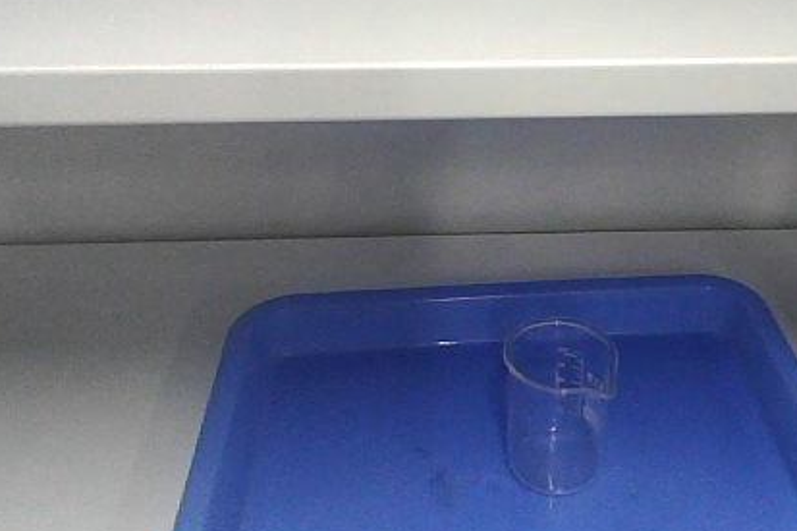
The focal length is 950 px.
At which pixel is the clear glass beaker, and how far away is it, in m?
(554, 429), 0.528 m
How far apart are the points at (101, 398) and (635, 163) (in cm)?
39.8
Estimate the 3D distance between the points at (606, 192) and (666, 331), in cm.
15.2
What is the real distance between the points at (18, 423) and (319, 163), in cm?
26.3
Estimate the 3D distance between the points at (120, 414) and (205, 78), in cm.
34.5
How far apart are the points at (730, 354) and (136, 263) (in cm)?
42.7
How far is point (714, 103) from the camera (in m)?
0.30
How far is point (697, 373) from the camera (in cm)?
58.2
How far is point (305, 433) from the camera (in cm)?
53.5
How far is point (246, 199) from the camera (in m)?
0.72
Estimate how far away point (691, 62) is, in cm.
29.7
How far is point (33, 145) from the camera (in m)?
0.69
